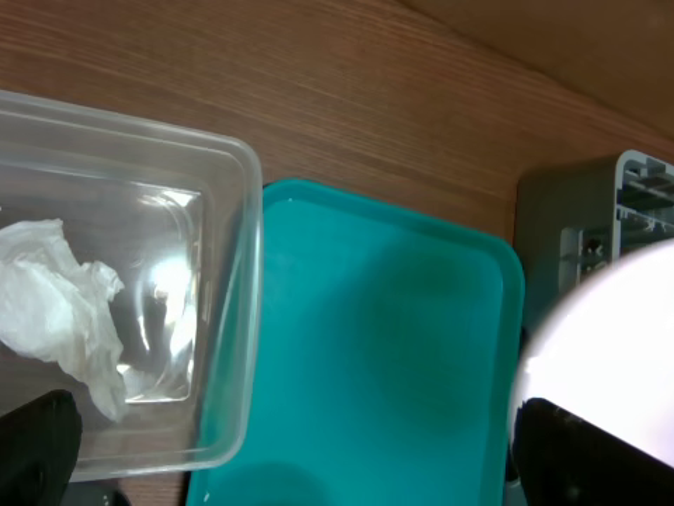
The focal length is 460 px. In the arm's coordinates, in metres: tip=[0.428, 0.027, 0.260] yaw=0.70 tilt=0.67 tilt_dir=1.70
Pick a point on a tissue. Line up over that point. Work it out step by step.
Tissue: pixel (18, 287)
Where the gripper would land: (155, 329)
Error right in the image ~ -0.082 m
Error up in the image ~ 0.028 m
Image right, in the arm's axes = (cos(yaw), sin(yaw)) = (cos(0.70), sin(0.70)) = (0.765, 0.644)
Image up, in the arm's axes = (-sin(yaw), cos(yaw)) = (-0.644, 0.765)
Move = error right * image right + error up * image up = -0.082 * (0.765, 0.644) + 0.028 * (-0.644, 0.765) = (-0.081, -0.031) m
Goal = tip + move = (0.428, 0.027) + (-0.081, -0.031) = (0.347, -0.004) m
Length of the move = sqrt((-0.081)**2 + (-0.031)**2) = 0.087 m
Already lined up (within 0.02 m)? 0.087 >= 0.02, so no
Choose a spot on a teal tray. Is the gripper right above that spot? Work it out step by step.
Teal tray: pixel (392, 286)
Where the gripper would land: (155, 329)
Error right in the image ~ 0.207 m
Error up in the image ~ 0.036 m
Image right, in the arm's axes = (cos(yaw), sin(yaw)) = (cos(0.70), sin(0.70)) = (0.765, 0.644)
Image up, in the arm's axes = (-sin(yaw), cos(yaw)) = (-0.644, 0.765)
Move = error right * image right + error up * image up = 0.207 * (0.765, 0.644) + 0.036 * (-0.644, 0.765) = (0.135, 0.161) m
Goal = tip + move = (0.428, 0.027) + (0.135, 0.161) = (0.563, 0.188) m
Length of the move = sqrt(0.135**2 + 0.161**2) = 0.210 m
Lined up (within 0.02 m)? 0.210 >= 0.02, so no
